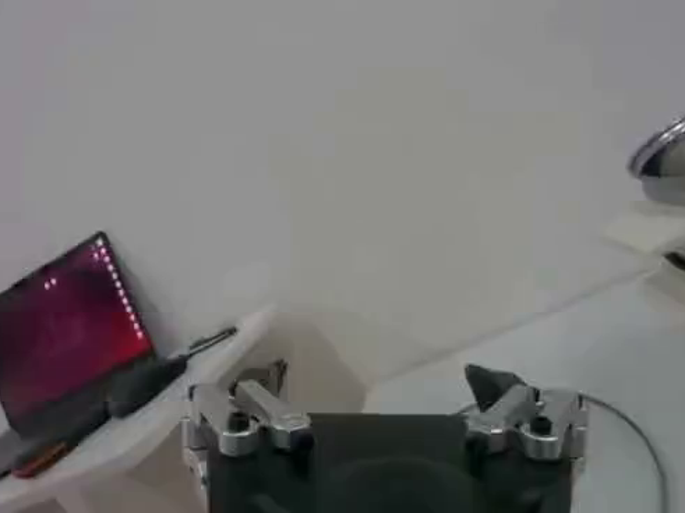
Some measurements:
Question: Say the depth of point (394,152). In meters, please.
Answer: roughly 0.675 m

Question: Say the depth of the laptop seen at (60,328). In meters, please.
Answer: roughly 0.867 m

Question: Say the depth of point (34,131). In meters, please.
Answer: roughly 0.813 m

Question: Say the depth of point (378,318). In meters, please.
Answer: roughly 0.754 m

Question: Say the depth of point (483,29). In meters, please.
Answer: roughly 0.601 m

